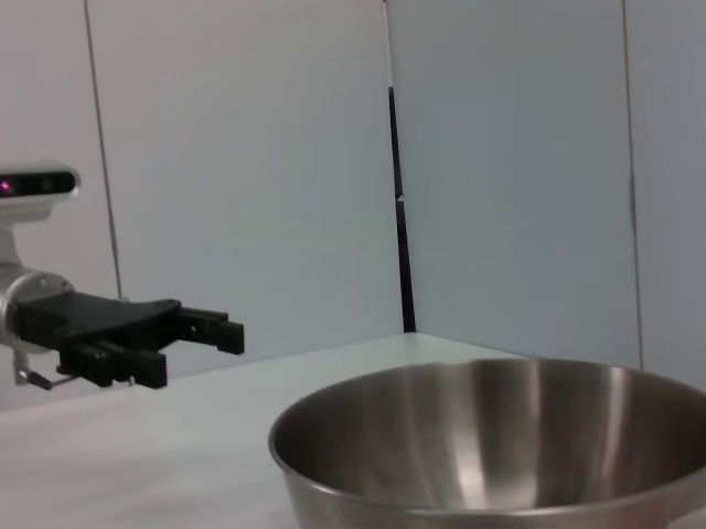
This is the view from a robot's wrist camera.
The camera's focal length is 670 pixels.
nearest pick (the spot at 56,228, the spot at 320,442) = the spot at 320,442
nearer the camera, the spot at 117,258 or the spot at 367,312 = the spot at 117,258
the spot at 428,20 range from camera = 88 centimetres
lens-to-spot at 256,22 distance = 88 centimetres
